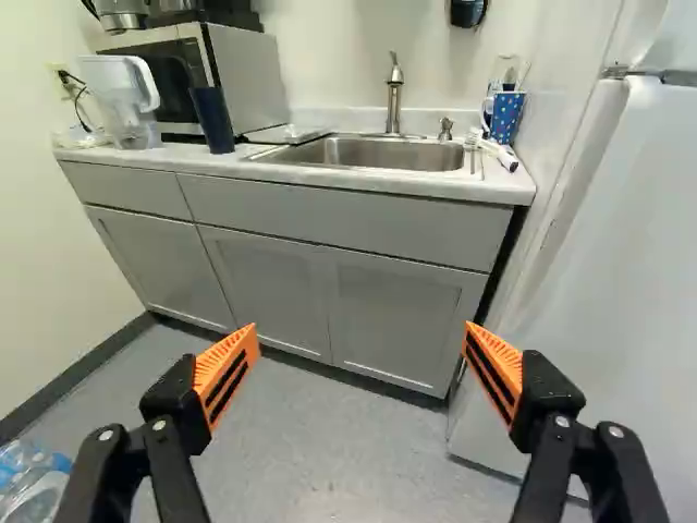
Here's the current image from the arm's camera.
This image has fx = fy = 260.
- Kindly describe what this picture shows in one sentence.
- The picture shows a kitchenette with grey cabinets, a sink and various items on the counter, with a gripper's two orange and black fingers in the foreground.
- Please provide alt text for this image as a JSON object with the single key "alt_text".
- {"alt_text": "A small kitchenette with grey cabinets, a light countertop and a metal sink, seen between two orange-tipped gripper fingers."}
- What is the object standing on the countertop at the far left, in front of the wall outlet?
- A white and clear pitcher
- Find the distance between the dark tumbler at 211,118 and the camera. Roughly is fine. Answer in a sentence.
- The range from the camera to the dark tumbler at 211,118 is 0.70 metres.
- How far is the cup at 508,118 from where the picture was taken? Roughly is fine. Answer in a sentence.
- The distance from the camera to the cup at 508,118 is 0.76 metres.
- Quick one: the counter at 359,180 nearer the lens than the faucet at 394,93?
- yes
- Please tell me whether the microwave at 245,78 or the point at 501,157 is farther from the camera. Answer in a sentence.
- Looking at the microwave at 245,78 and the point at 501,157, the one further back is the microwave.
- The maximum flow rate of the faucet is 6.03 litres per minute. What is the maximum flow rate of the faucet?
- The maximum flow rate of the faucet is 6.03 litres per minute.
